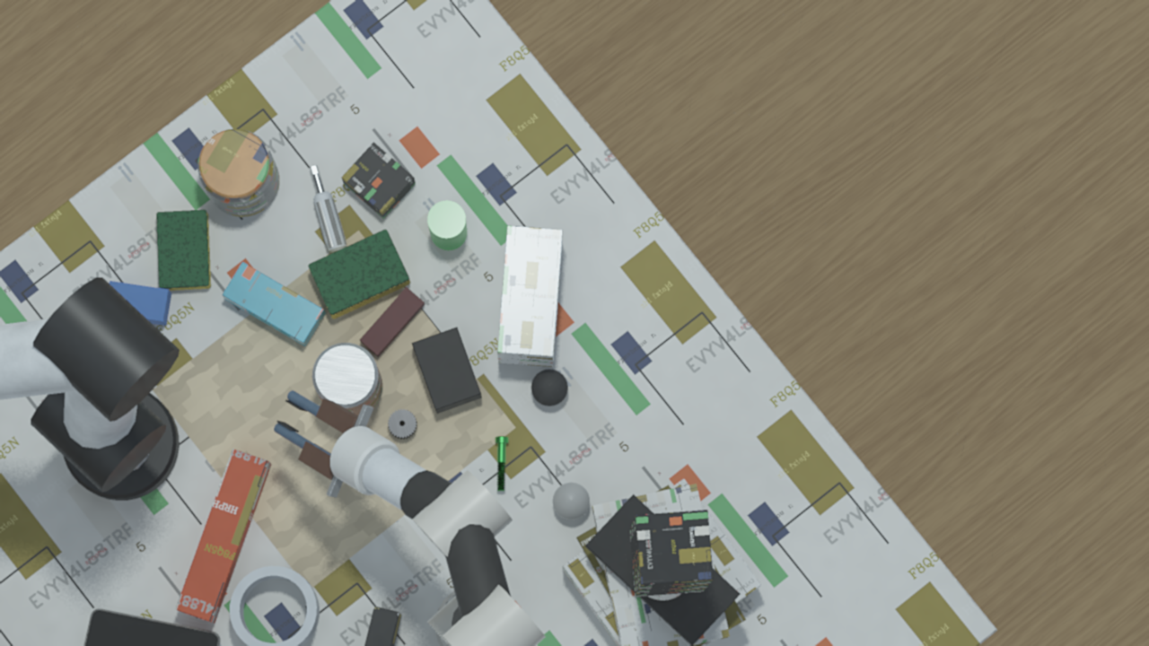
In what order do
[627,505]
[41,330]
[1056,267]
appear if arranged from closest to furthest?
[41,330] → [627,505] → [1056,267]

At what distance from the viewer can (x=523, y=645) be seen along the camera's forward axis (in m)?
3.084

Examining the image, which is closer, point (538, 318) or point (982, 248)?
point (538, 318)

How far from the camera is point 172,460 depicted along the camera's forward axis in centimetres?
349.1

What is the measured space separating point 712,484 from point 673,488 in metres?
0.109

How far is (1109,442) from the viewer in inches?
175.42

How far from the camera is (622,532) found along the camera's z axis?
11.147ft

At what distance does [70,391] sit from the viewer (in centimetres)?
315.4

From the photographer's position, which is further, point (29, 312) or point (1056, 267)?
point (1056, 267)

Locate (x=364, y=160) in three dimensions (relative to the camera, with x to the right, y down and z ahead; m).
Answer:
(-0.241, -0.188, 3.534)

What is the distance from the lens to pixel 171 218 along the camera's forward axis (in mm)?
3539

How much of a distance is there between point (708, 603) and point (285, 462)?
1.710ft

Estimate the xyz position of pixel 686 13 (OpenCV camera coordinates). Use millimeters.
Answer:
(165, -458, 4543)

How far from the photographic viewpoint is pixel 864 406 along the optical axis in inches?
175.57

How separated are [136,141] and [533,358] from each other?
4.016 feet

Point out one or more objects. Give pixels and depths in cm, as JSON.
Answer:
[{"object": "block", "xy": [392, 321], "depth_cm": 352.8}]

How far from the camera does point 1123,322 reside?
448.2 centimetres
